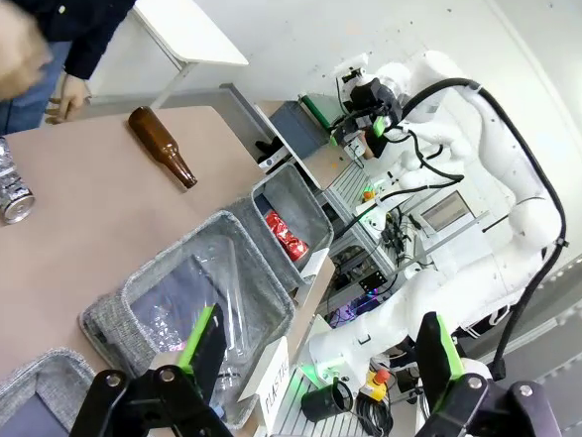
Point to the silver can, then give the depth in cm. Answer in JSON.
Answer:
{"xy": [6, 180], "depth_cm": 37.2}

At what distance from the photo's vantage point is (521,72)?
7.279ft

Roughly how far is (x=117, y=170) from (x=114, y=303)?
1.157 ft

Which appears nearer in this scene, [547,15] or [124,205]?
[124,205]

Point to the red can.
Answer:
[286,237]

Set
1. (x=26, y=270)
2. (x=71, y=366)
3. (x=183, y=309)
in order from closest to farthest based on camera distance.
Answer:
(x=71, y=366)
(x=26, y=270)
(x=183, y=309)

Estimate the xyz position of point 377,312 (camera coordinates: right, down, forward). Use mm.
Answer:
(208, 226, 830)

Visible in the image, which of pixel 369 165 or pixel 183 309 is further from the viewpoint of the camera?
pixel 369 165

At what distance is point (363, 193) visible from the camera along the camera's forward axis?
1746 millimetres

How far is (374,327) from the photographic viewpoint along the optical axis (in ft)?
2.674

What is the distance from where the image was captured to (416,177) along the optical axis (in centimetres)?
174.8

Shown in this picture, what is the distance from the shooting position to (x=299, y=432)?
71.2cm

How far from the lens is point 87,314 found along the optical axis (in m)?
0.372

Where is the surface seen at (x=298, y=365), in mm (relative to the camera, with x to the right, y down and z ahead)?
(20, 363, 843)

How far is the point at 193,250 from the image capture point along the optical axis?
0.587m

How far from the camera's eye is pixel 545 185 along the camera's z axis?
0.565m

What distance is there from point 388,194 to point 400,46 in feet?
4.960

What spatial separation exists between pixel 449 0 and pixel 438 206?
1.652m

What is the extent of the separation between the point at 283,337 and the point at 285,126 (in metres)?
1.219
